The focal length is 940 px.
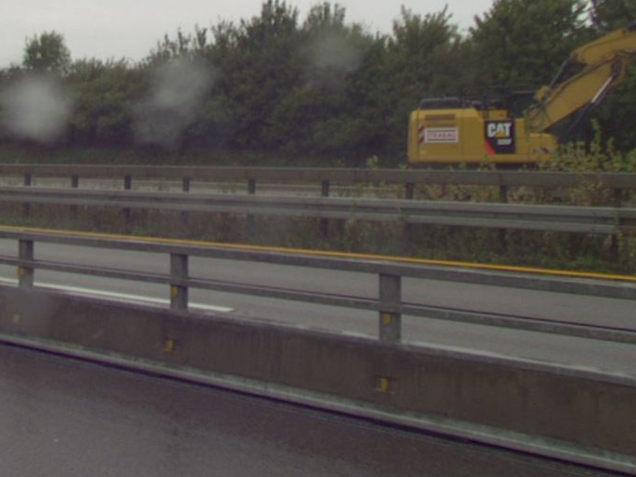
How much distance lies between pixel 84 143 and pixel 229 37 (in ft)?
33.3

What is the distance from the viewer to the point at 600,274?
12.1m

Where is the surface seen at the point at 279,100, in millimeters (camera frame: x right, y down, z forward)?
(-1763, -6082, 42905)

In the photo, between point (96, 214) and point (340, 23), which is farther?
point (340, 23)

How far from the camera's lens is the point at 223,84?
147 ft

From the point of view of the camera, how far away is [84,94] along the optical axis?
1978 inches

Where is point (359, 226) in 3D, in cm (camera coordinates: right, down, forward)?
(57, -18, 1431)

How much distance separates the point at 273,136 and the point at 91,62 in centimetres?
1776

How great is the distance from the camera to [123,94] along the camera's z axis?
50691 millimetres

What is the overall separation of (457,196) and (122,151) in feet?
120

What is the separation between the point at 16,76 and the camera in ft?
178

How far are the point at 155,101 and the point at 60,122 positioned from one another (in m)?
7.31

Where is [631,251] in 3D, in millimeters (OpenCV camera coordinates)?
(3840, 104, 12904)

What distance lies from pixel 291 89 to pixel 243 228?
28.9 meters

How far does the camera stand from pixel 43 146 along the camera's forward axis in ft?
171

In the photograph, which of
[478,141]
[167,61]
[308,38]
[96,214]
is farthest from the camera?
[167,61]

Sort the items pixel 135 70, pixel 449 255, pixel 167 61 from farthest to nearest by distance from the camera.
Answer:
pixel 135 70 > pixel 167 61 > pixel 449 255

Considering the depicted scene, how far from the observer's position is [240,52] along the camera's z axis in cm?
4562

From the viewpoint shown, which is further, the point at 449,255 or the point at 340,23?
the point at 340,23

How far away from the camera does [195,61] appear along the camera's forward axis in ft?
155

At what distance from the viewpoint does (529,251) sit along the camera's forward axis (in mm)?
12868

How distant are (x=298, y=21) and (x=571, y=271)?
34699mm

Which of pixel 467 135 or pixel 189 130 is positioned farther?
pixel 189 130
